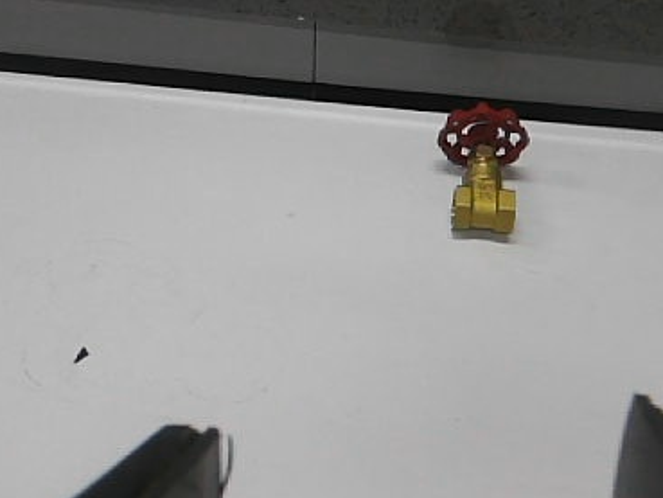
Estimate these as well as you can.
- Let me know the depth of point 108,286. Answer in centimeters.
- about 45 centimeters
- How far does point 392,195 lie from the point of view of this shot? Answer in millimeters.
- about 511 millimeters
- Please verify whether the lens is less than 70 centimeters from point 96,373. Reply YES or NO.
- YES
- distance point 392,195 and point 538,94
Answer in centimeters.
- about 13 centimeters
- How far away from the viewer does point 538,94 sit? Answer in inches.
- about 22 inches
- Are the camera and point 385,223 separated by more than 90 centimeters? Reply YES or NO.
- NO
